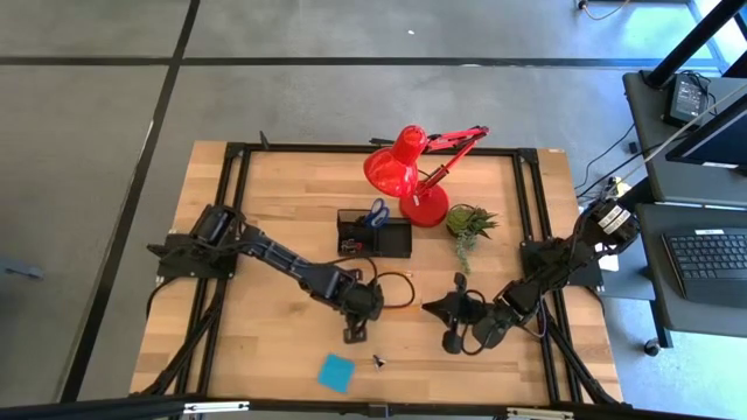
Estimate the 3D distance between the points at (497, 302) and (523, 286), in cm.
6.5
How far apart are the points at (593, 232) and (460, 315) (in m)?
0.316
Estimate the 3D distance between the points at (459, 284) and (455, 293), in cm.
6.5
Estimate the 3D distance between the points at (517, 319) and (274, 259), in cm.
51.9
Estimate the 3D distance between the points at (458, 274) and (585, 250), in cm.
30.7
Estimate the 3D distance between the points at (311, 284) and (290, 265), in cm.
6.1
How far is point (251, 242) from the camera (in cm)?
68.1
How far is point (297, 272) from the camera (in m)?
0.736
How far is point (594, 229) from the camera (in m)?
0.708
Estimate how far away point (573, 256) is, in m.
0.684
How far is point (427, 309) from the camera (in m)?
0.918
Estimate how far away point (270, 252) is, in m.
0.702
